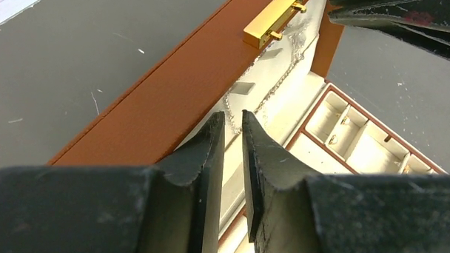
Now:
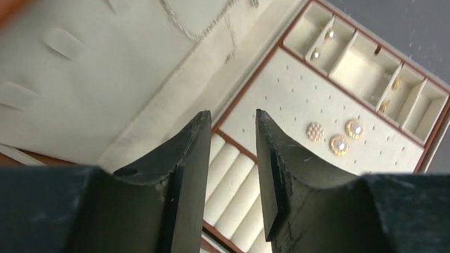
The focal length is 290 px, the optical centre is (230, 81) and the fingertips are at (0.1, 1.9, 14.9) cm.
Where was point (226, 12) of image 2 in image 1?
[263, 105]
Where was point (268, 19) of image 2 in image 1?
[292, 106]
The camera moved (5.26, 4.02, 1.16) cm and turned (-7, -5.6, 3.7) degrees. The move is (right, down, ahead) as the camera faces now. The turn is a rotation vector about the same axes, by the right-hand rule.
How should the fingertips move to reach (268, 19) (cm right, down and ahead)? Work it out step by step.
Same point in image 1: (292, 106)
Lens distortion: small
Without the rotation = (292, 106) rotated by (7, 5.6, -3.7) degrees = (323, 66)
Shift in x = 323 − 268 = 55 px
Pixels from centre = 323 − 230 = 93 px
Depth = (focal length × move right − pixels from centre × move ahead) / shift = (290 × 5.26 − 93 × 1.16) / 55 = (1525.4 − 107.88) / 55 = 1417.52 / 55 = 25.8 cm
Right of the camera = (x − centre x) × depth / focal length = (268 − 230) × 25.8 / 290 = 3.4 cm
Down from the camera = (y − centre y) × depth / focal length = (19 − 81) × 25.8 / 290 = -5.5 cm
From the fingertips = (right, down, depth) − fingertips = (3.4, -5.5, 25.8) − (0.1, 1.9, 14.9) = (3.3, -7.4, 10.9) cm
Is that point where the fingertips would close? no
